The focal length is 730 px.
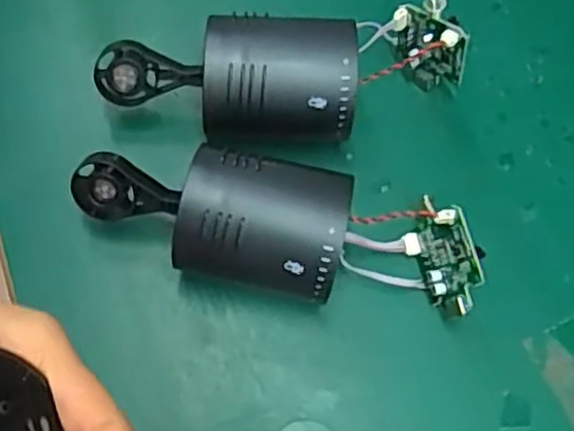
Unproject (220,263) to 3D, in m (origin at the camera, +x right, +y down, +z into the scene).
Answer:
(-0.027, 0.019, 0.294)

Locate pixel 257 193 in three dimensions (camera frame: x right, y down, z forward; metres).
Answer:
(-0.012, -0.009, 0.286)

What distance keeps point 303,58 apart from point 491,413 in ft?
0.549

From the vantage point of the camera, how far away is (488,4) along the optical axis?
39.0cm

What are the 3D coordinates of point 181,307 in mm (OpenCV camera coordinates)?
(-46, 40, 322)

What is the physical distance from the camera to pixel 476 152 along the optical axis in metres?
0.357

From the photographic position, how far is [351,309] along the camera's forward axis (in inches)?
12.93

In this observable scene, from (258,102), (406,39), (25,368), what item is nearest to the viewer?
(25,368)

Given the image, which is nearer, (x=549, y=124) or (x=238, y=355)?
(x=238, y=355)

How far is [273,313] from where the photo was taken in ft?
1.068

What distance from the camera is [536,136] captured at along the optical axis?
36.4 centimetres

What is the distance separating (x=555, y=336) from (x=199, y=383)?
0.154m

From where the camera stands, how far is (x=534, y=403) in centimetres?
32.1

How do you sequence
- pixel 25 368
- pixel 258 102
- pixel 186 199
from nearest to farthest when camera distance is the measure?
pixel 25 368 → pixel 186 199 → pixel 258 102

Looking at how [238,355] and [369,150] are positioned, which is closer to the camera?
[238,355]

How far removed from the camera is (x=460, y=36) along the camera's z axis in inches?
12.93

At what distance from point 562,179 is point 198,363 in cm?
19.0

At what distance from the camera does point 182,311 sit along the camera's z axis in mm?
321

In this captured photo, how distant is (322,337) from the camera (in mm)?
323

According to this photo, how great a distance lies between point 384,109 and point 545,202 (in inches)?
3.35

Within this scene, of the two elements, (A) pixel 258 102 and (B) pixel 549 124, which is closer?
(A) pixel 258 102

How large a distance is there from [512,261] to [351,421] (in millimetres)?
102

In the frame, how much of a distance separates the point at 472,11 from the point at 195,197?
19.4 centimetres
